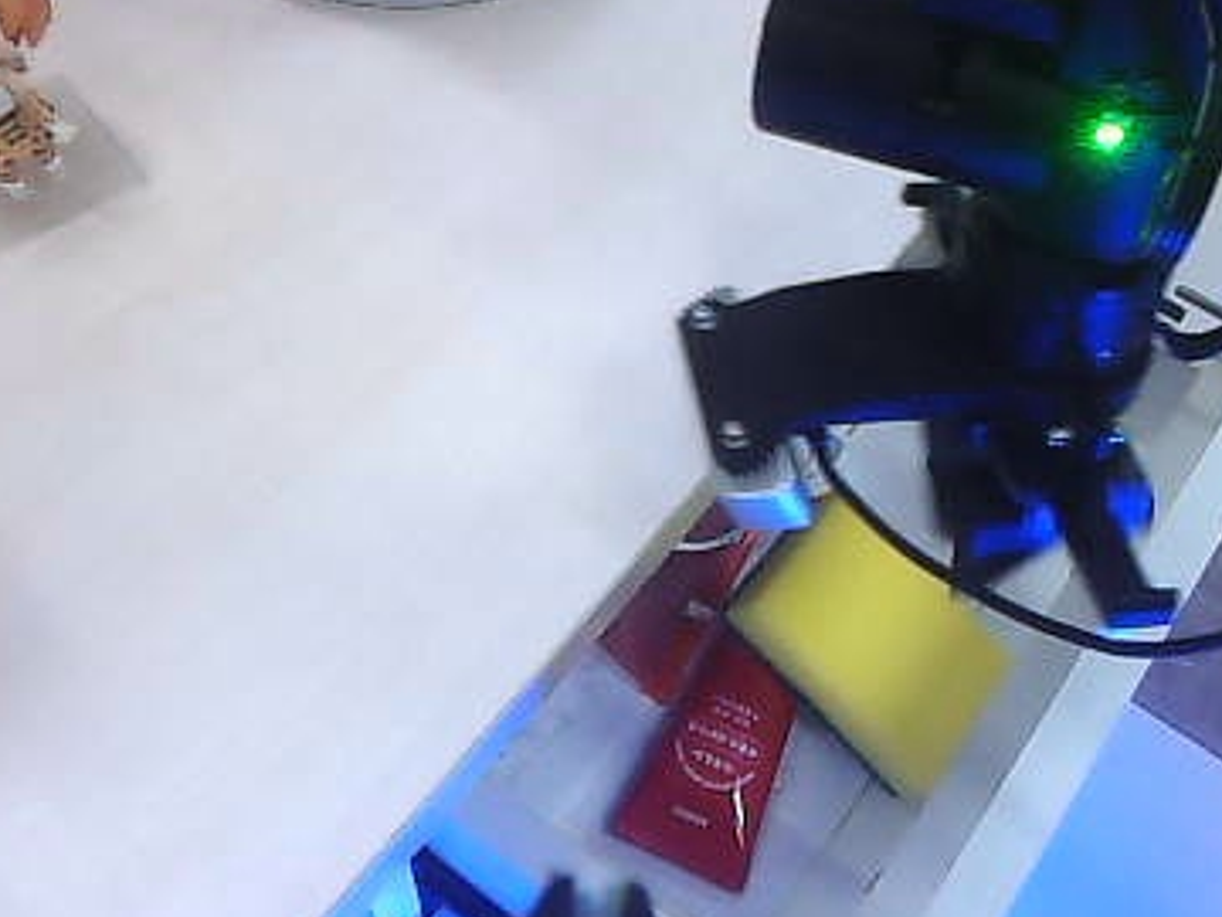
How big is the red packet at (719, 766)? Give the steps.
Physical span ≈ 7.9 cm
Edges: (674, 860), (767, 667)
Apparent span = √((767 - 674)² + (860 - 667)²) = 214 px
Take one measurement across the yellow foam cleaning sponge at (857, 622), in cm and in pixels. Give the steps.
Physical span ≈ 10.1 cm
Edges: (785, 550), (970, 734)
Apparent span = √((970 - 785)² + (734 - 550)²) = 261 px
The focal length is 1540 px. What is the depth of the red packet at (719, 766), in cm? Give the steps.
Depth = focal length · physical span / apparent span = 1540 · 7.9 / 214 = 56.9 cm
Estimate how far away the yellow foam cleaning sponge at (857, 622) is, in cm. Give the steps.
Depth = focal length · physical span / apparent span = 1540 · 10.1 / 261 = 59.6 cm
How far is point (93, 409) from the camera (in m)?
0.49
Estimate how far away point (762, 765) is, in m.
0.59
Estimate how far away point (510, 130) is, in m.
0.59
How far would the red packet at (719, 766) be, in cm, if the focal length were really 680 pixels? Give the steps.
Depth = focal length · physical span / apparent span = 680 · 7.9 / 214 = 25.1 cm
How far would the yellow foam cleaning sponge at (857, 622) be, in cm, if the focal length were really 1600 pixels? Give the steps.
Depth = focal length · physical span / apparent span = 1600 · 10.1 / 261 = 61.9 cm
